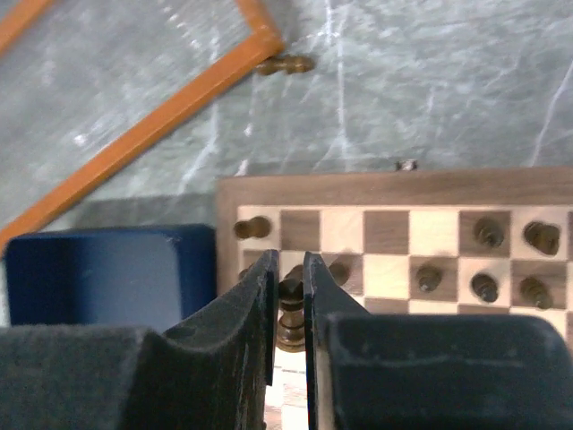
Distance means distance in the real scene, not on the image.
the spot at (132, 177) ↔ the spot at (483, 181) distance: 29 centimetres
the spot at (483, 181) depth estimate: 24 centimetres
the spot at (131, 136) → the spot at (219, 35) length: 11 centimetres
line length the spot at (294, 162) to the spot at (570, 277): 20 centimetres
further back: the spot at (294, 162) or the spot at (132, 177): The spot at (132, 177)
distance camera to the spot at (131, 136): 33 centimetres
